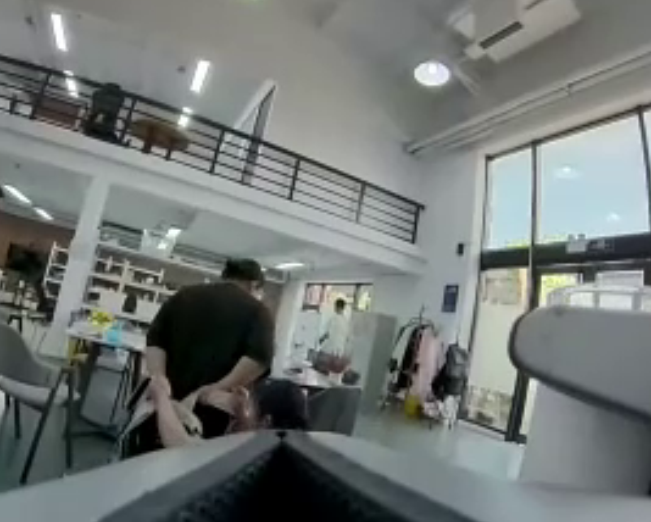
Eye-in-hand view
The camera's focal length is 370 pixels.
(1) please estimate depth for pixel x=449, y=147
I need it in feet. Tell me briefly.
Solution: About 19.8 feet from the camera.
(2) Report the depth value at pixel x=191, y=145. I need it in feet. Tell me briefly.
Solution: That's 15.4 feet.
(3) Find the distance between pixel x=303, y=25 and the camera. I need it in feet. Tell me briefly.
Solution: Looks like 17.2 feet.
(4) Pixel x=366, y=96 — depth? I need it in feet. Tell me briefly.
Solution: It's roughly 19.6 feet from the lens.
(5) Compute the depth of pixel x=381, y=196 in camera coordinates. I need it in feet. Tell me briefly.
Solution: I'd say 20.0 feet.
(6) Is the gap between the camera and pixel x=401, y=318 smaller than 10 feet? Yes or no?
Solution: no
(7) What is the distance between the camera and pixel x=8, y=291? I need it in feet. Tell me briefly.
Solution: Pixel x=8, y=291 sits about 19.1 feet away.
